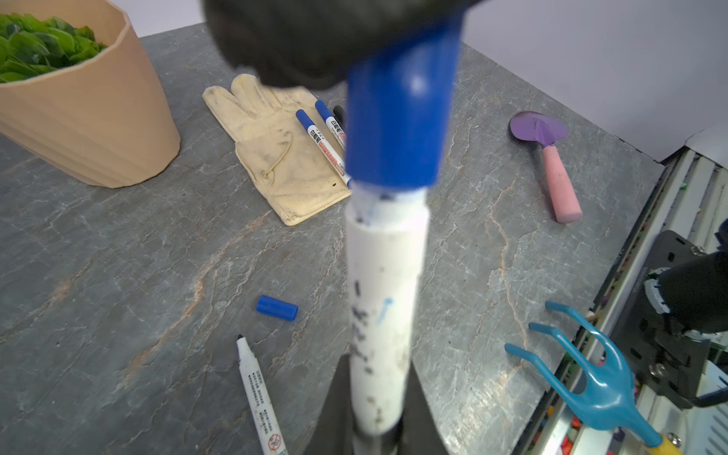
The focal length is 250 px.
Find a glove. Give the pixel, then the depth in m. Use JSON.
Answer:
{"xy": [271, 165], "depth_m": 0.303}

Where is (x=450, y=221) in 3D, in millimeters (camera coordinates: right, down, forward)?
(96, -2, 302)

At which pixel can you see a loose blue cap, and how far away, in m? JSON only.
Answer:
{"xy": [277, 307], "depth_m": 0.225}

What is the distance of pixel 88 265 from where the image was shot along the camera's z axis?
9.30 inches

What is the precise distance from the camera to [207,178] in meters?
0.296

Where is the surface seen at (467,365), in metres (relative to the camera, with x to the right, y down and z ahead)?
(0.088, 0.118, 0.229)

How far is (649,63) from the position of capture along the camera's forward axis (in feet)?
1.260

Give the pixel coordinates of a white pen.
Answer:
[386, 283]

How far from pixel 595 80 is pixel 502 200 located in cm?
30.2

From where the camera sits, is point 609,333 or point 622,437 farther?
point 609,333

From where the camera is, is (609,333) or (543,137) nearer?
(609,333)

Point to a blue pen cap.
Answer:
(397,130)

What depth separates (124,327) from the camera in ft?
0.708

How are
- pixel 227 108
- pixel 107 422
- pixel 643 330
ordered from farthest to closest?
1. pixel 227 108
2. pixel 643 330
3. pixel 107 422

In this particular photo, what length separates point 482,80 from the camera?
0.459m

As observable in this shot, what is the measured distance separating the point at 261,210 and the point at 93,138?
0.144 metres

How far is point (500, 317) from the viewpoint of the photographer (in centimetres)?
25.3

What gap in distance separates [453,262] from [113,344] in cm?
31.2

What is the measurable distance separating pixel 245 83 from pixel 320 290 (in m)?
0.304

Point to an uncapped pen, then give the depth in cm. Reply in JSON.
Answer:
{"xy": [258, 397], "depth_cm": 19.1}

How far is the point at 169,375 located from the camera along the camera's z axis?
20.3 centimetres

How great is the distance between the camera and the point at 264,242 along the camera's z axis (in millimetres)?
265
